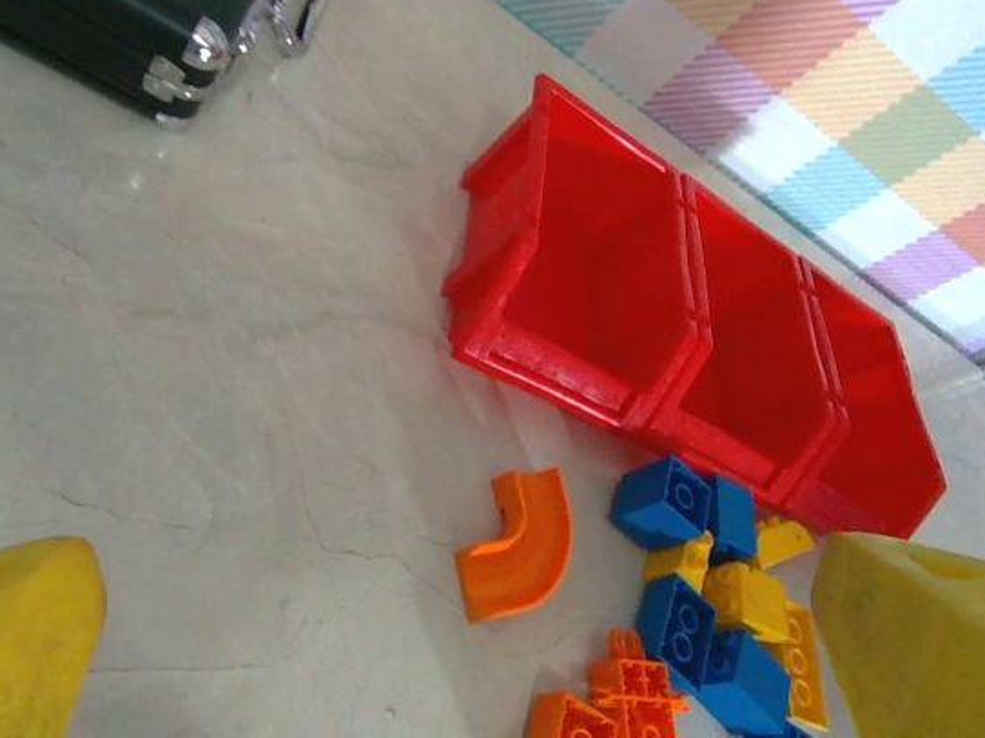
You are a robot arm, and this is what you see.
(1) Going 200 mm along the direction the fingers point: short of the red plastic bin @ 575,289 still?
Solution: Yes.
(2) Which way is the curved orange lego @ 510,573, left or right of the gripper jaws?
Solution: right
(3) How far away is the glossy blue four-stud brick @ 744,691 from the hand's fingertips? Give it in millimetres. Leave out the unit.
Solution: 333
(4) side-to-side offset of the red plastic bin @ 575,289 from fingertips
Give it in millimetres.
Solution: right: 83
